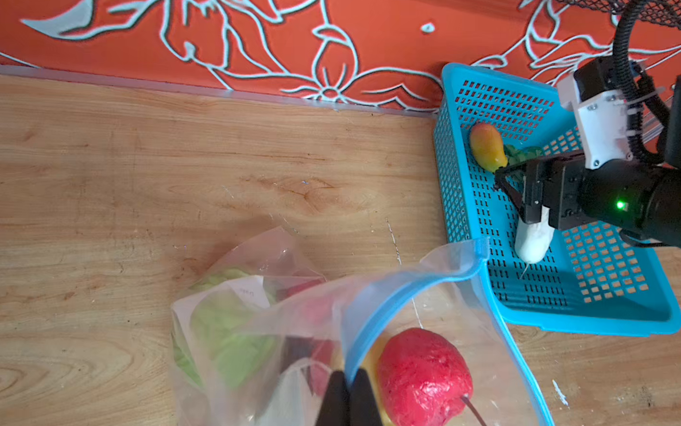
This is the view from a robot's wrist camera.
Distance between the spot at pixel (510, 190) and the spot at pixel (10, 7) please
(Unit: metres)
0.627
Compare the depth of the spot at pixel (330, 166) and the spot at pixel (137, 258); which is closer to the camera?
spot at pixel (137, 258)
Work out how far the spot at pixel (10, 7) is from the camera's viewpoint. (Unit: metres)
0.385
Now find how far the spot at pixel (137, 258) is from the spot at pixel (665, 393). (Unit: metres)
0.701
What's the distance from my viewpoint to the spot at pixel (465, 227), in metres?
0.406
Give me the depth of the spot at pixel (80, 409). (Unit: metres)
0.301
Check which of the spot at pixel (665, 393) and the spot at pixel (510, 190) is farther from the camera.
spot at pixel (665, 393)
